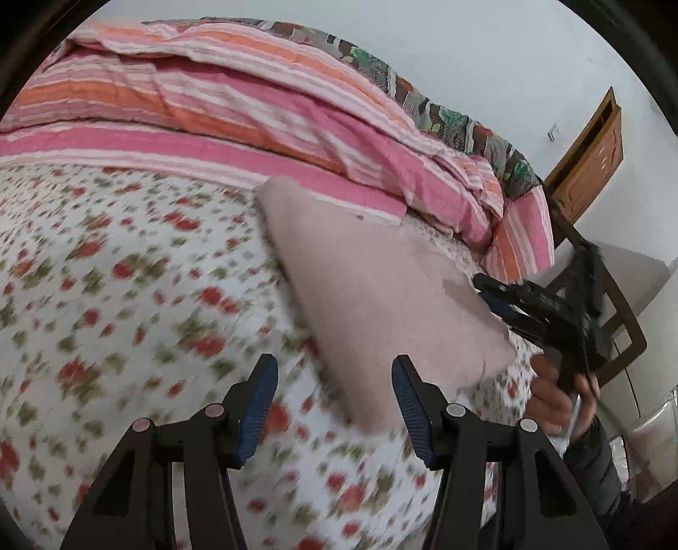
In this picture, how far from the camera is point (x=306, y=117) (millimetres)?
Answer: Estimated at 326 mm.
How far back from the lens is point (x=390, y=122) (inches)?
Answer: I'd estimate 14.7 in.
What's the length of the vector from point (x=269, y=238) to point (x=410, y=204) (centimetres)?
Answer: Just about 35.5 cm.
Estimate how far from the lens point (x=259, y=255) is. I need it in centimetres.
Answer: 24.3 cm or so.
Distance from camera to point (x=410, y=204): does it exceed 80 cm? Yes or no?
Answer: no
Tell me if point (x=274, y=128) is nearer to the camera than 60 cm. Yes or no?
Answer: yes
